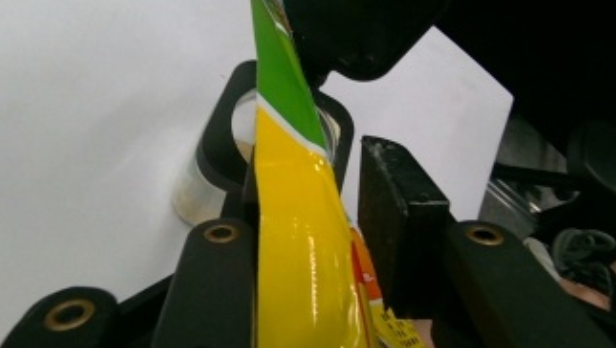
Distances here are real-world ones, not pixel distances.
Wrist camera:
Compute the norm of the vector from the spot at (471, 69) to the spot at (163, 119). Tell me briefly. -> Looks like 0.332 m.
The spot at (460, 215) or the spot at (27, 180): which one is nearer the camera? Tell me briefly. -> The spot at (27, 180) is closest.
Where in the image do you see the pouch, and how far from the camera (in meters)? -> (301, 251), 0.078 m
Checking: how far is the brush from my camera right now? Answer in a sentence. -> I can't answer that: there isn't a brush in the photo.
